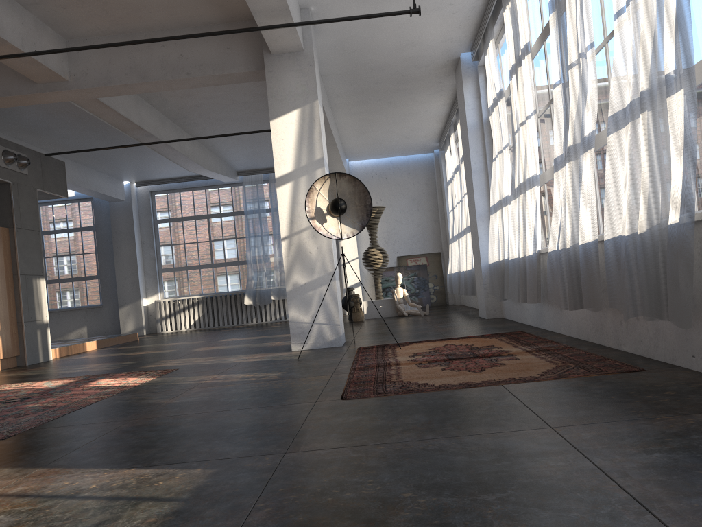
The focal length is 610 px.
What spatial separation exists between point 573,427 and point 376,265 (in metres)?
10.3

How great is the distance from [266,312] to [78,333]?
5083 millimetres

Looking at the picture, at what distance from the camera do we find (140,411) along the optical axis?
12.8ft

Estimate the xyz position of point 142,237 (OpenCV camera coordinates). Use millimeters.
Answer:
(-6192, -1050, 16066)

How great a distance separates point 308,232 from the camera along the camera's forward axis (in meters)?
7.06

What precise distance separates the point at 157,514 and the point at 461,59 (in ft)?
27.9

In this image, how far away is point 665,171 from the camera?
3347 mm

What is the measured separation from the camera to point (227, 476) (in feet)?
7.40

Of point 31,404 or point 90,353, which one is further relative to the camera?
point 90,353

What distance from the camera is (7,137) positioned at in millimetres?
10778

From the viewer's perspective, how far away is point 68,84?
7.29m

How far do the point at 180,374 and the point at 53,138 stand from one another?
7.67 meters

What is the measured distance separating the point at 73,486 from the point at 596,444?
197cm

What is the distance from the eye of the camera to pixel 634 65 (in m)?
3.66

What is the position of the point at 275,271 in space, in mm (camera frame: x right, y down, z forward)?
(-2561, -137, 15405)

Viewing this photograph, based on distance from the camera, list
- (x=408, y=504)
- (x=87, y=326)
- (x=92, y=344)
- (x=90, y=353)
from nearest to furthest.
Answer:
(x=408, y=504)
(x=90, y=353)
(x=92, y=344)
(x=87, y=326)

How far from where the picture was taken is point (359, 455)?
236 centimetres

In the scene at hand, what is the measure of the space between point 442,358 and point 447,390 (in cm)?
142

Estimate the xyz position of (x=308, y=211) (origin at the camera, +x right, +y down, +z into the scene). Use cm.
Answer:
(-73, -70, 650)

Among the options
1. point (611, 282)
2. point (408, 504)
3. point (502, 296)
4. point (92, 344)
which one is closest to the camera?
point (408, 504)

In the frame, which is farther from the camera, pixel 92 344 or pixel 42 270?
pixel 92 344

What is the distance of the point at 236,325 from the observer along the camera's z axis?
15.6 meters

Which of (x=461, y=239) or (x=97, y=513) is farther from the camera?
(x=461, y=239)
